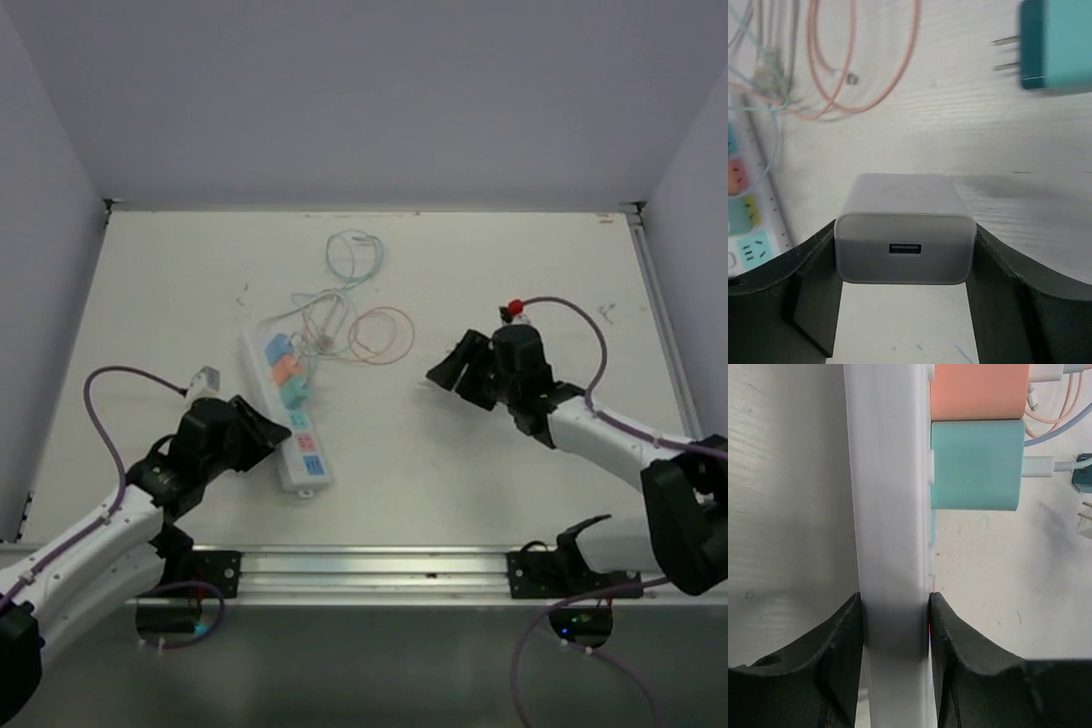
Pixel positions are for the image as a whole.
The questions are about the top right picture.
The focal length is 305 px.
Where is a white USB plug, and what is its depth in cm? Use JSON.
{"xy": [905, 209], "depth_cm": 11.2}
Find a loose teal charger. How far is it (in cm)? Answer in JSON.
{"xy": [1076, 42], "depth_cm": 12.4}
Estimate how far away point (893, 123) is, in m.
0.225
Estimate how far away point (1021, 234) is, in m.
0.182
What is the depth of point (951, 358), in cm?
23.2
